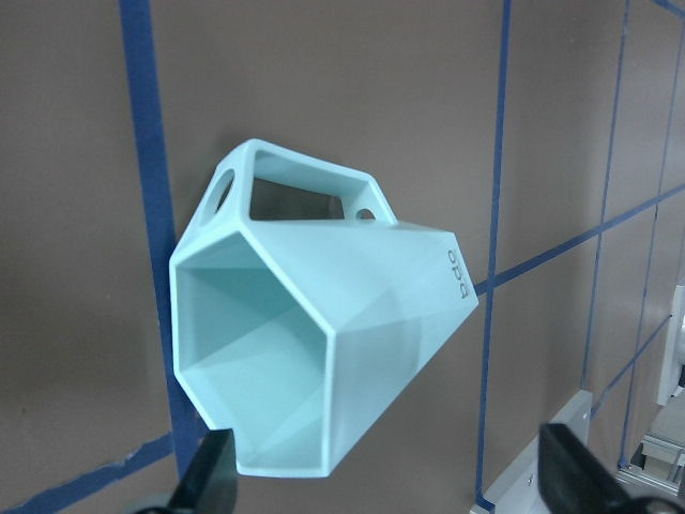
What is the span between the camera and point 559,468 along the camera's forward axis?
13.1cm

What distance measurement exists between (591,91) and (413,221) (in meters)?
0.280

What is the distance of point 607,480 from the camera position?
0.112m

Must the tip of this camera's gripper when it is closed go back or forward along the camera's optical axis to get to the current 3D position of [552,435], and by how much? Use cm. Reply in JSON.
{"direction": "back", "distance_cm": 2.5}

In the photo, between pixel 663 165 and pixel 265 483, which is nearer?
pixel 265 483

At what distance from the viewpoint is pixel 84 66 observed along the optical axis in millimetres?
146

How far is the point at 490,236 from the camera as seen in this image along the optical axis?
0.352m

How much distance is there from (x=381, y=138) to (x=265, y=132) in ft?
0.238

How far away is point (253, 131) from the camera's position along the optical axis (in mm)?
193

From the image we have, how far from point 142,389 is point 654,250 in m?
0.782

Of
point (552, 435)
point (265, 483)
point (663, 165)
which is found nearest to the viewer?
point (552, 435)

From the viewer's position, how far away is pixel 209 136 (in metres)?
0.179

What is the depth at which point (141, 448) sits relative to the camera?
0.180 metres

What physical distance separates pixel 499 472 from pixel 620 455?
0.511 meters

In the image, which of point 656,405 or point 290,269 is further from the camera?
point 656,405

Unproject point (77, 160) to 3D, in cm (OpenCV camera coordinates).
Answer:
(-8.1, -3.0, 14.9)

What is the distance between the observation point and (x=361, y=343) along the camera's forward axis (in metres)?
0.141

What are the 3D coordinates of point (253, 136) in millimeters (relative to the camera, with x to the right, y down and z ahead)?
(-36, -48, 193)

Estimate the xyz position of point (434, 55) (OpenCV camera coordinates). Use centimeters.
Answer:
(4.8, -11.0, 26.9)

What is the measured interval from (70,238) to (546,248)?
0.380 metres

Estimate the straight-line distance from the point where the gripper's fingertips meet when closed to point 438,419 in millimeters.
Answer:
194

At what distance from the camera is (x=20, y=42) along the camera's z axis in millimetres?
134

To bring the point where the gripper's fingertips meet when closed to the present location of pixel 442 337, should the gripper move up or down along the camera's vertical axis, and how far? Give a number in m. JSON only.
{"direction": "up", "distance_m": 0.027}

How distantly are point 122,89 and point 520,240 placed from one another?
31.5 cm

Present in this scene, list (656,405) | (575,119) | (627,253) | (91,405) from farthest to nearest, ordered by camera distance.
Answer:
(656,405) → (627,253) → (575,119) → (91,405)

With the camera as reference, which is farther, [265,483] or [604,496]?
[265,483]

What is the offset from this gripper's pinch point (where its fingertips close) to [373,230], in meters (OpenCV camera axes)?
(-0.002, -0.068, 0.021)
